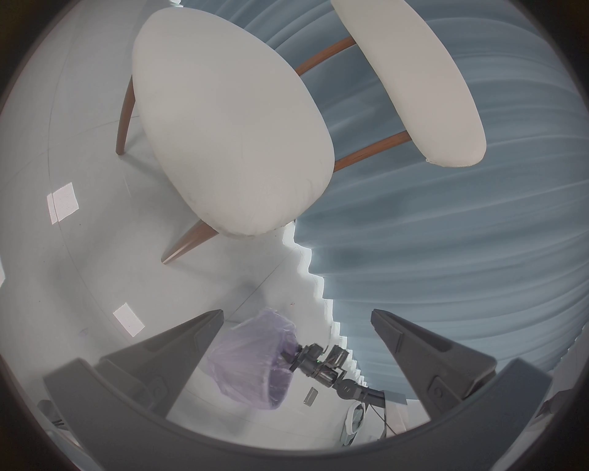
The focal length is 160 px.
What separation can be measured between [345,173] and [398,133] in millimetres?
289

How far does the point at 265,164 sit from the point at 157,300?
52.3 centimetres

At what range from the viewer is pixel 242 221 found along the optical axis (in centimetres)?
12.9

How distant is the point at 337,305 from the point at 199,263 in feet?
2.741

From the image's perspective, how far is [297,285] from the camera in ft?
2.807

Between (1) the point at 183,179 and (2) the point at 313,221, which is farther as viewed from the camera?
(2) the point at 313,221

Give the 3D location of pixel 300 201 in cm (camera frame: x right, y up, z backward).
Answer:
(0.8, 4.2, -19.1)

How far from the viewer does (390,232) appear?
579mm

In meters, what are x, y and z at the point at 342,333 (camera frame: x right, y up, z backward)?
(0.349, -0.709, -1.022)

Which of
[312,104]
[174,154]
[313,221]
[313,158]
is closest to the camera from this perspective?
[174,154]

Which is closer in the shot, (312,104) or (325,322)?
(312,104)

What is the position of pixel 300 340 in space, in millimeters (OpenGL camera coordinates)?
(34, -575, -777)

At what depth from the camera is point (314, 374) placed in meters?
0.362

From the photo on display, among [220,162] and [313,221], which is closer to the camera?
[220,162]

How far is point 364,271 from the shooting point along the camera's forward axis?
2.356 ft

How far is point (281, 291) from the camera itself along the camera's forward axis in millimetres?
760

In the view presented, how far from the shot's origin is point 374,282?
76.8 centimetres

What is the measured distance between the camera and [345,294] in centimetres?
89.9

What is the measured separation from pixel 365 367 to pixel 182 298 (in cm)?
151.5

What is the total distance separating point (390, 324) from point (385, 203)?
594 millimetres

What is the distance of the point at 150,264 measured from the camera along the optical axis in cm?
38.3

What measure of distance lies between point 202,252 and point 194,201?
0.496 metres

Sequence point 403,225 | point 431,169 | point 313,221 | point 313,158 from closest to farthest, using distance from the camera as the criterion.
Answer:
point 313,158 < point 431,169 < point 403,225 < point 313,221
